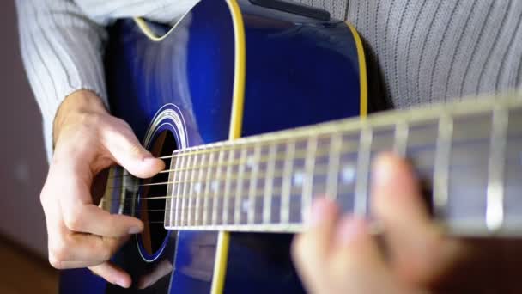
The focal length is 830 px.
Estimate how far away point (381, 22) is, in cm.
58.8
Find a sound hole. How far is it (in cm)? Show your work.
Location: (155, 197)
Endpoints: (148, 254), (164, 131)
Span in the image = √((164 − 148)² + (254 − 131)²) = 124 px
Actual span ≈ 9.6 cm
Depth = focal length × actual span ÷ span in the image = 830 × 9.6 ÷ 124 = 64.3 cm
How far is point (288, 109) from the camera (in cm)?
56.0
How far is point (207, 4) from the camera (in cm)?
61.7
